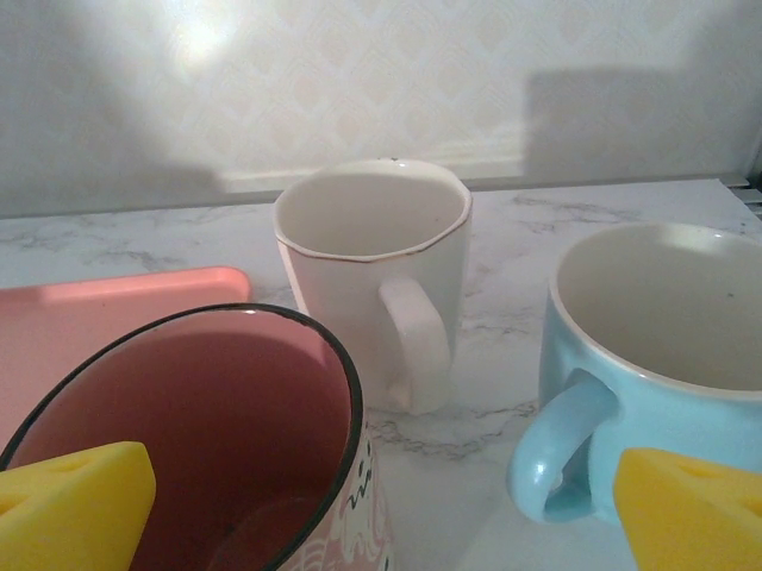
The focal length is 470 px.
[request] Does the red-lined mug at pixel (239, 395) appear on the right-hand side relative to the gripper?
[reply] no
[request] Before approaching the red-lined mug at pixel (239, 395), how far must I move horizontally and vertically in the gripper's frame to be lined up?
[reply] 0.05 m left; 0.03 m down
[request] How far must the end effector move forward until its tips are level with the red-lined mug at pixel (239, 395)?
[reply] about 0.06 m
